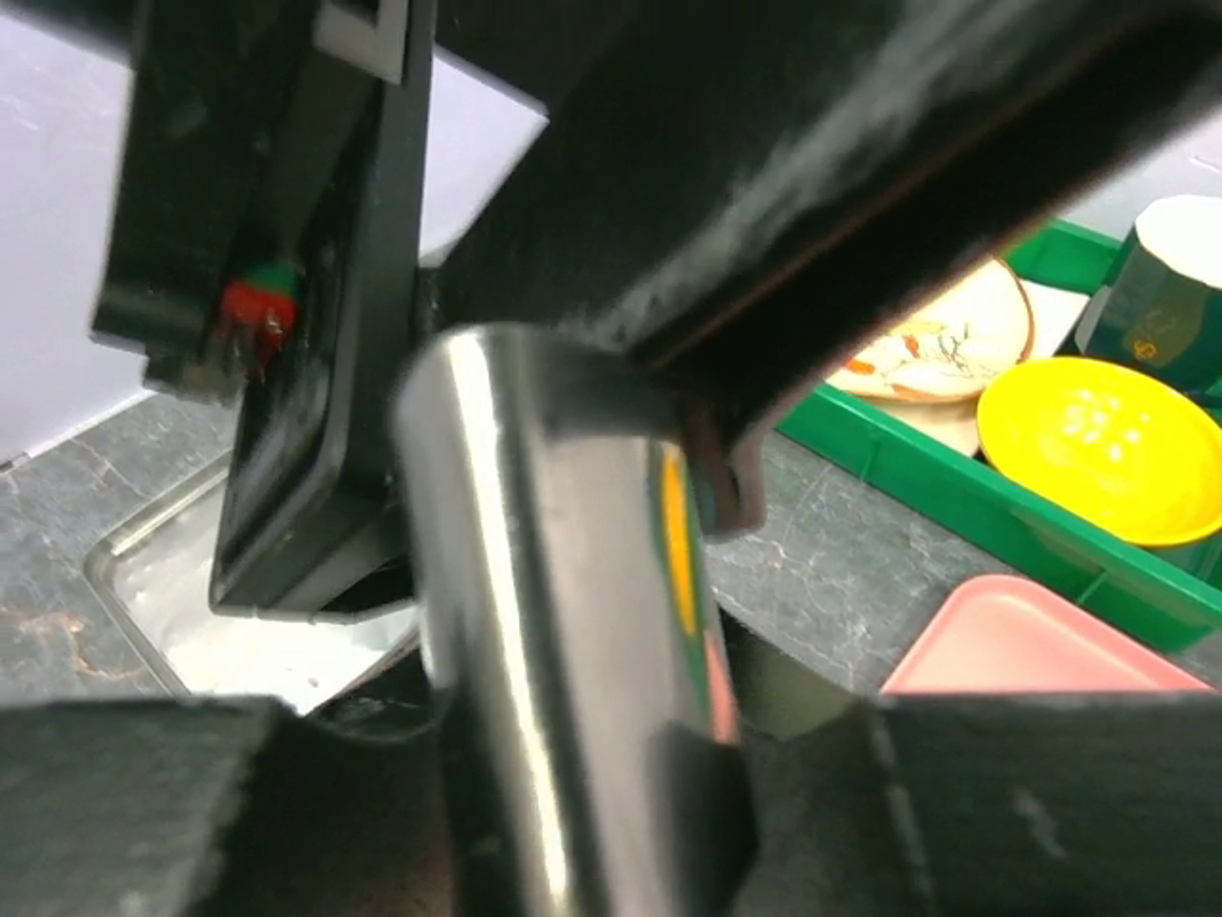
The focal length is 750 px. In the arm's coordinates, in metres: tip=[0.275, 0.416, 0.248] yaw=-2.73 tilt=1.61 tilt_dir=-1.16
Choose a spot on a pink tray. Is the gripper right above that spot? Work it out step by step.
Pink tray: pixel (1003, 635)
Spot straight below the gripper: (622, 862)
Error right in the image ~ 0.194 m
Error up in the image ~ 0.100 m
Image right, in the arm's axes = (cos(yaw), sin(yaw)) = (cos(-2.73), sin(-2.73)) = (-0.916, -0.400)
Image up, in the arm's axes = (-sin(yaw), cos(yaw)) = (0.400, -0.916)
Move = error right * image right + error up * image up = 0.194 * (-0.916, -0.400) + 0.100 * (0.400, -0.916) = (-0.138, -0.169) m
Goal = tip + move = (0.275, 0.416) + (-0.138, -0.169) = (0.137, 0.247) m
Distance to move = sqrt((-0.138)**2 + (-0.169)**2) = 0.218 m
Lined up (within 0.02 m)? 0.218 >= 0.02, so no
